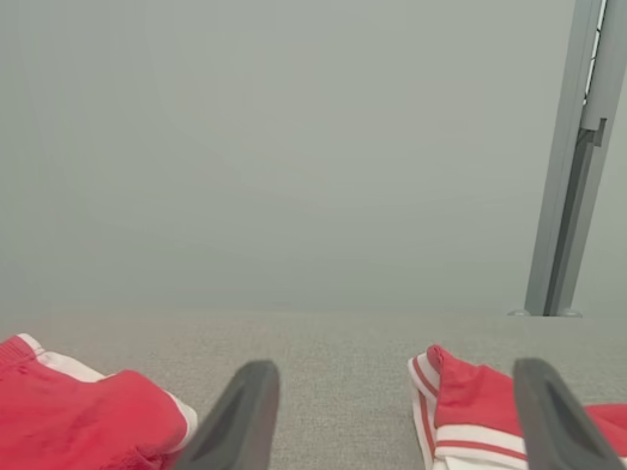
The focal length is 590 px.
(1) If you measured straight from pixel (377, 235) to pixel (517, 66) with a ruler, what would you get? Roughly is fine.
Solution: 0.27 m
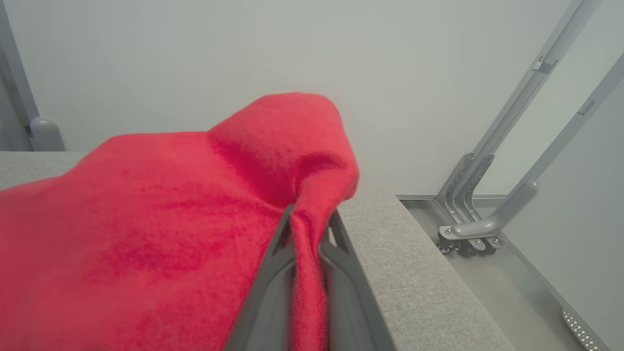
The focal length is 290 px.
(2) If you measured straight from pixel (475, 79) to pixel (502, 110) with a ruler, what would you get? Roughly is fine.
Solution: 0.15 m
